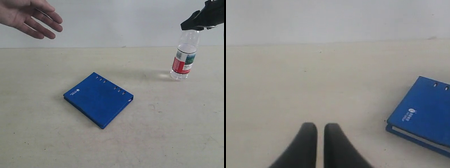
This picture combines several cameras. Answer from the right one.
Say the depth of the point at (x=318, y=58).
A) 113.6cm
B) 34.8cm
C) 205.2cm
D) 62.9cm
D
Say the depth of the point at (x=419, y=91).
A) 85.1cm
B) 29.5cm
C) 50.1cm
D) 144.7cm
C
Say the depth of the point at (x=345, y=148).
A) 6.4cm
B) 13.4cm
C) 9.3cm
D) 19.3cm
C
